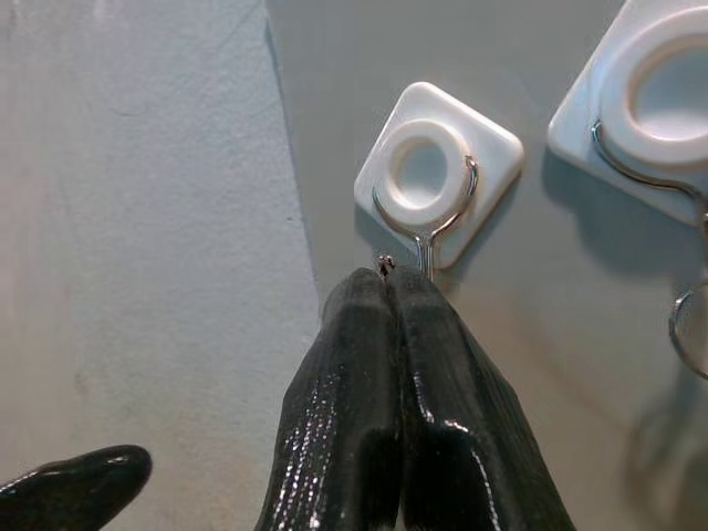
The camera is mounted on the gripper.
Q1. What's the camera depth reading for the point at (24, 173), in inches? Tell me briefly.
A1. 13.3 inches, roughly.

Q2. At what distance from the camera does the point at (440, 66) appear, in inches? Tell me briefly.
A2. 5.0 inches from the camera.

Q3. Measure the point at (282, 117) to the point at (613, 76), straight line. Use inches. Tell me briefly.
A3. Around 4.5 inches.

